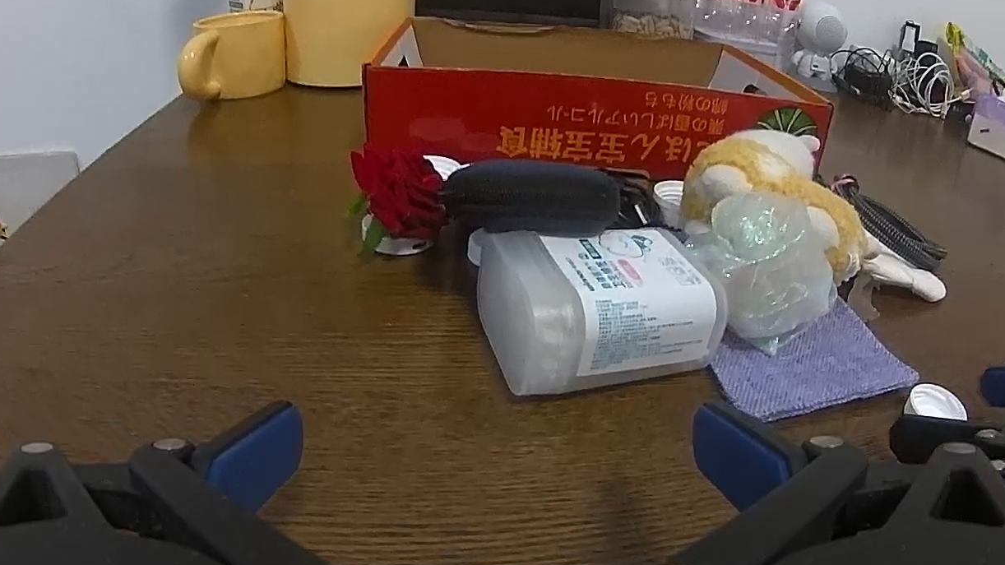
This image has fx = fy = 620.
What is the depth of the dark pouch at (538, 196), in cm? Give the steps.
True size: about 7.2 cm
Edge pixels: (440, 193), (621, 200)
Size in the image = sqrt((621 - 440)^2 + (200 - 193)^2) = 181 px
Distance = focal length * true size / size in the image = 620 * 7.2 / 181 = 24.7 cm
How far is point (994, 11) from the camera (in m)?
0.79
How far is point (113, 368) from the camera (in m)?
0.22
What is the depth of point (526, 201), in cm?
23.3
